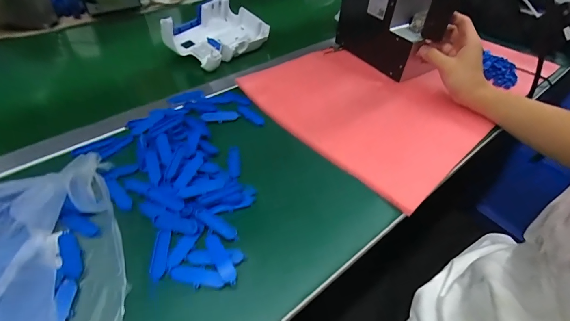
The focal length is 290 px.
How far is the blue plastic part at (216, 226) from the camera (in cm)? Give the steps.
Endpoints: (197, 210), (236, 238)
Real size ≈ 5.3 cm
Size in the image = √((236 - 197)² + (238 - 210)²) = 48 px
Distance = focal length · real size / size in the image = 290 · 5.3 / 48 = 32.0 cm
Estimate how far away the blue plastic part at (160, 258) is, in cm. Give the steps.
Endpoints: (164, 230), (156, 281)
Real size ≈ 5.2 cm
Size in the image = √((164 - 156)² + (281 - 230)²) = 52 px
Distance = focal length · real size / size in the image = 290 · 5.2 / 52 = 29.0 cm
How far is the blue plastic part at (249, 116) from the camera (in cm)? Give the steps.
Endpoints: (237, 107), (264, 124)
Real size ≈ 5.0 cm
Size in the image = √((264 - 237)² + (124 - 107)²) = 32 px
Distance = focal length · real size / size in the image = 290 · 5.0 / 32 = 45.3 cm
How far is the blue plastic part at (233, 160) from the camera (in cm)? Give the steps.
Endpoints: (233, 146), (234, 178)
Real size ≈ 4.1 cm
Size in the image = √((234 - 233)² + (178 - 146)²) = 32 px
Distance = focal length · real size / size in the image = 290 · 4.1 / 32 = 37.2 cm
